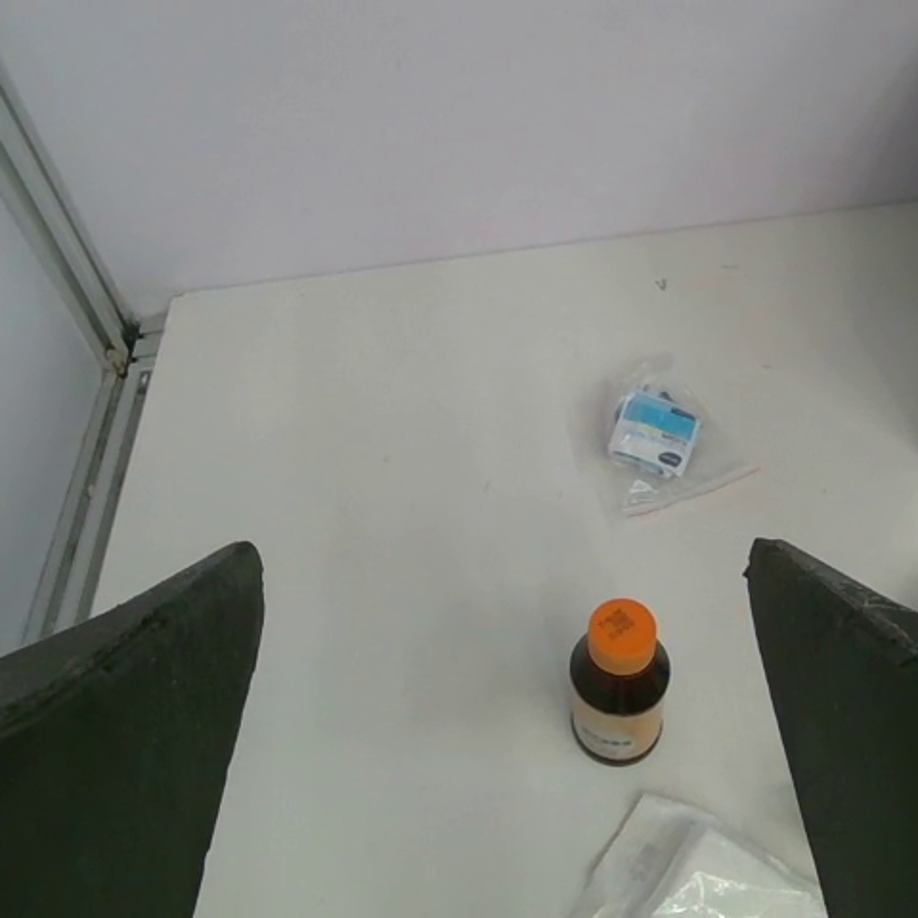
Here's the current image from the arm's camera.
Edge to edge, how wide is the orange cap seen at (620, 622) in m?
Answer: 0.027 metres
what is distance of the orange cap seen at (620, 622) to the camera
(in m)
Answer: 0.341 metres
